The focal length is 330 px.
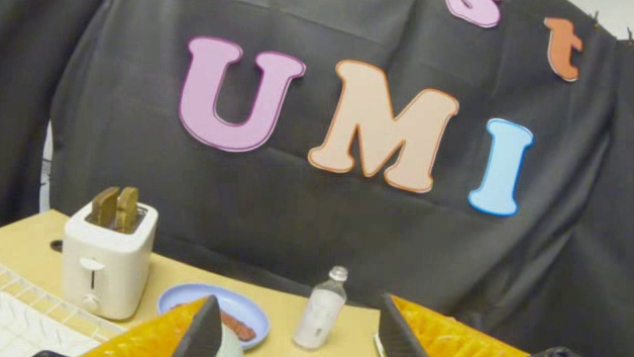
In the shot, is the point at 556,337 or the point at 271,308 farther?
the point at 556,337

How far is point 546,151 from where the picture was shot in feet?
2.909

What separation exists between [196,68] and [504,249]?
1052 millimetres

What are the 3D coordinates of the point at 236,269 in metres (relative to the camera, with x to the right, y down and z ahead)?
(-0.220, 0.288, 0.862)

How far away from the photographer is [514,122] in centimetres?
88.0

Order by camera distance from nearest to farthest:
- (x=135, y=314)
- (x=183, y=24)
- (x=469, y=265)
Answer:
(x=135, y=314) < (x=183, y=24) < (x=469, y=265)

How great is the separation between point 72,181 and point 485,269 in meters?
1.266

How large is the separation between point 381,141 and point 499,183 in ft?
1.294

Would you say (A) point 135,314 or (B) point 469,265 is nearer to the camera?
(A) point 135,314

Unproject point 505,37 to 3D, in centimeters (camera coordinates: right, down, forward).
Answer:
(61.3, -51.4, 85.1)

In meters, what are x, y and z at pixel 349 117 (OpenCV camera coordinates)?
(0.085, -0.178, 0.832)

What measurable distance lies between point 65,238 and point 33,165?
23.39 inches

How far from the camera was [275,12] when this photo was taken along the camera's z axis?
2.578 ft

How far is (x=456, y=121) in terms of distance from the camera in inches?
33.71

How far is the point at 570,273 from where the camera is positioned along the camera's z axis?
33.34 inches

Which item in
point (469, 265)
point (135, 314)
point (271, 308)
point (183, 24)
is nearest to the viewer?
point (135, 314)

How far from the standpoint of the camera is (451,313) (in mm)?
890

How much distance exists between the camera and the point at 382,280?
2.891ft

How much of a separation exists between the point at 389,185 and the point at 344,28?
499 mm

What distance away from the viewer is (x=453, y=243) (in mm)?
880

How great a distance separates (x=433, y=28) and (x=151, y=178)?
3.036 feet

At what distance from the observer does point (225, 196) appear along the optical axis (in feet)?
2.732
